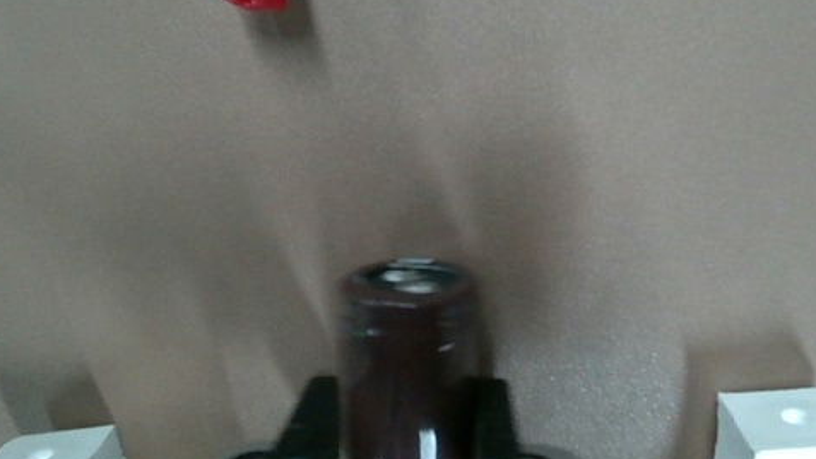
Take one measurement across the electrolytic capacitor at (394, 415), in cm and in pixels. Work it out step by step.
Physical size ≈ 2.7 cm
Edge pixels: (346, 415), (473, 415)
Apparent size = 473 - 346 = 127 px
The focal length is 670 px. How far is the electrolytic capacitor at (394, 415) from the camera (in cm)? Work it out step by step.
Distance = focal length × physical size / apparent size = 670 × 2.7 / 127 = 14.2 cm
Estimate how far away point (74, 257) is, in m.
0.161
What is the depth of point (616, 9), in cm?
14.6
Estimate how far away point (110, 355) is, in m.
0.166
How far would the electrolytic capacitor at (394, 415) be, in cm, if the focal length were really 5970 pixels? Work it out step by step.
Distance = focal length × physical size / apparent size = 5970 × 2.7 / 127 = 126.9 cm
